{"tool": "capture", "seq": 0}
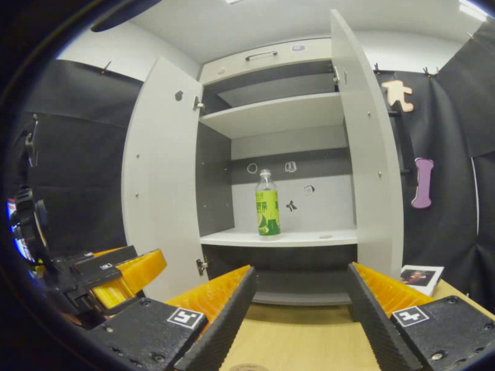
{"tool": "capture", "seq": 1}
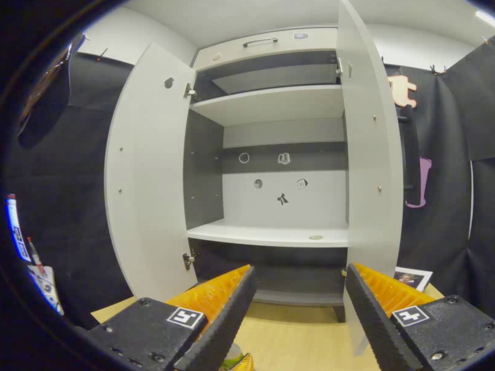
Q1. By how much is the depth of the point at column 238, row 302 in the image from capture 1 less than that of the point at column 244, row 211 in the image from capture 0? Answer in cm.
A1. 74.4 cm

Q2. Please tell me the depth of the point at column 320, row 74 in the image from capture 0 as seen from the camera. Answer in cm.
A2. 54.0 cm

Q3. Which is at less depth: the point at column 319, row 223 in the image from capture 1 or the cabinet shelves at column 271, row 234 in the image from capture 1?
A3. the cabinet shelves at column 271, row 234 in the image from capture 1

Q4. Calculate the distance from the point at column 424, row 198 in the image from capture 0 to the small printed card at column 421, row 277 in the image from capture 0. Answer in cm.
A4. 51.7 cm

